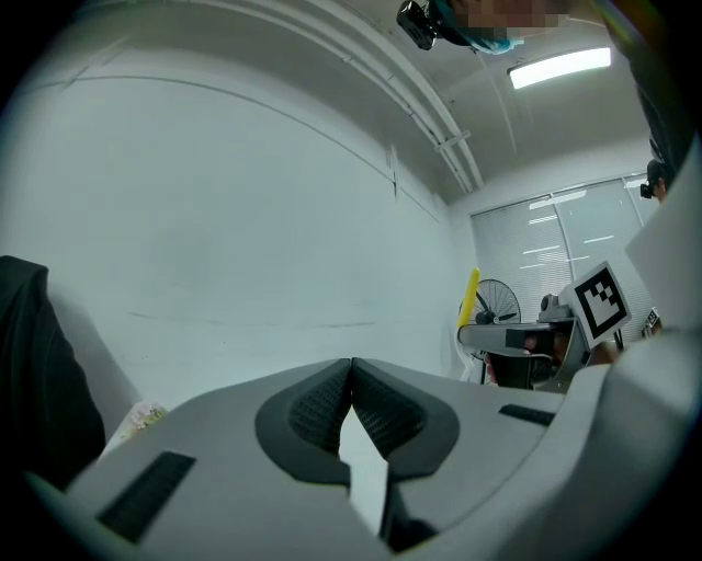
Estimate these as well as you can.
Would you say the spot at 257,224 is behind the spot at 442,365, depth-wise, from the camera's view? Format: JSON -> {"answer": false}
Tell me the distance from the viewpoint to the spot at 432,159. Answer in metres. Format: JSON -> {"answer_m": 2.3}
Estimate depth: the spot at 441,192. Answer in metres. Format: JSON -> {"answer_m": 2.2}
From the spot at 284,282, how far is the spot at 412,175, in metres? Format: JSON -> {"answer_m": 1.8}
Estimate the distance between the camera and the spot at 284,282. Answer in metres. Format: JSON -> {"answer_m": 0.6}
